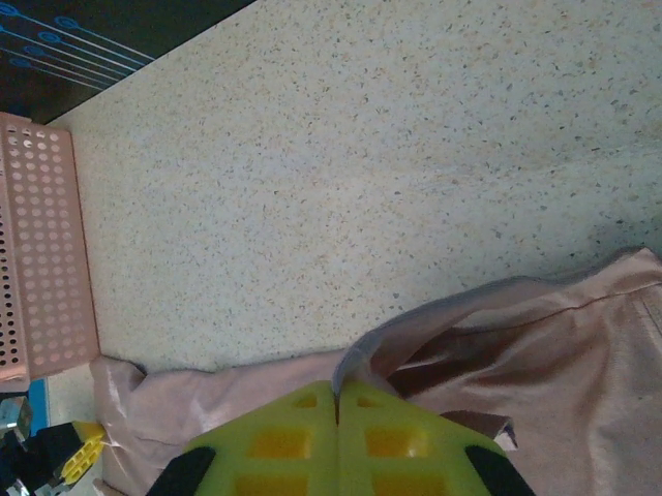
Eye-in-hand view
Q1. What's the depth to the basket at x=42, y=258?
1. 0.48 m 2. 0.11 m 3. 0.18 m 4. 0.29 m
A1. 1

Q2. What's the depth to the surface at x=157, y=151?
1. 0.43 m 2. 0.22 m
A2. 1

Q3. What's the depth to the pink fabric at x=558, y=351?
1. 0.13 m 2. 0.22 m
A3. 2

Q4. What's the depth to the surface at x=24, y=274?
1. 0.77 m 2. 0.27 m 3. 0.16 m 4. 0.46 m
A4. 4

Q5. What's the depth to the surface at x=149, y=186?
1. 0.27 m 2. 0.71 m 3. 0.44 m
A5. 3

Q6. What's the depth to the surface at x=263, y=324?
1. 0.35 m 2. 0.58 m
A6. 1

